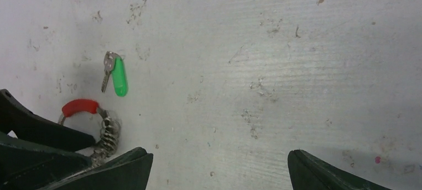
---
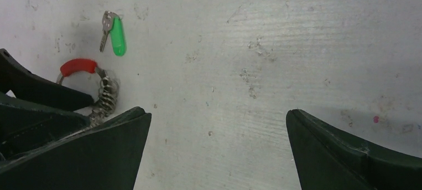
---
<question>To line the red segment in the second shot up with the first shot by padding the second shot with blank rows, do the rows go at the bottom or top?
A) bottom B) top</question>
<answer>B</answer>
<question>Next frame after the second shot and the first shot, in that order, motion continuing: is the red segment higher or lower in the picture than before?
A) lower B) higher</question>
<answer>A</answer>
